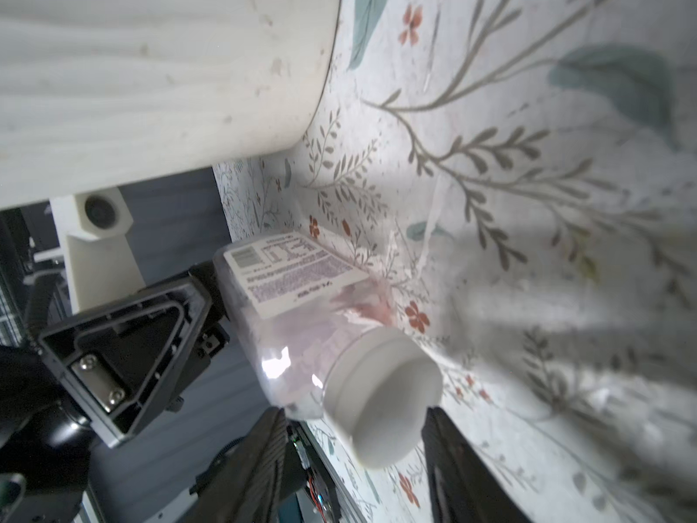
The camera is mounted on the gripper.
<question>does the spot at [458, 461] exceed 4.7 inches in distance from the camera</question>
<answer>nope</answer>
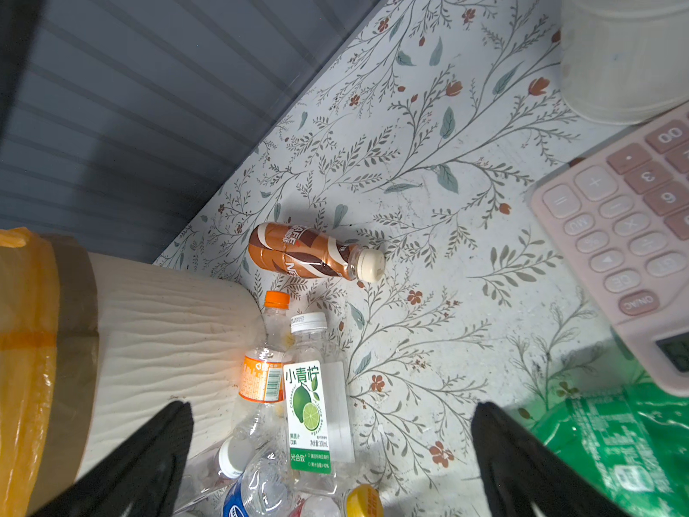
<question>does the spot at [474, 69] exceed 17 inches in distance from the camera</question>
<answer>nope</answer>
